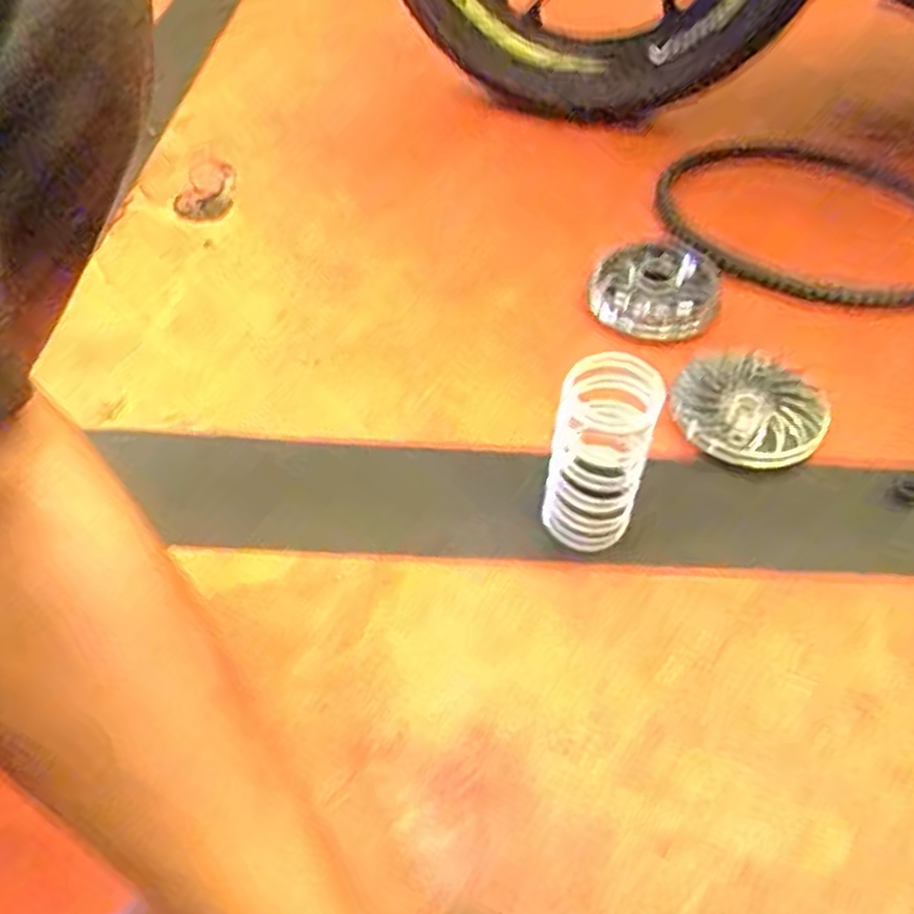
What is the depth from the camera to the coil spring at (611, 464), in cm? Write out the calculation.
Edges: (626, 353), (569, 549)
True size across the view: about 12.8 cm
Size in pixels = sqrt((626 - 569)^2 + (549 - 353)^2) = 204 px
Focal length: about 800 px
Depth = focal length * true size / size in pixels = 800 * 12.8 / 204 = 50.2 cm
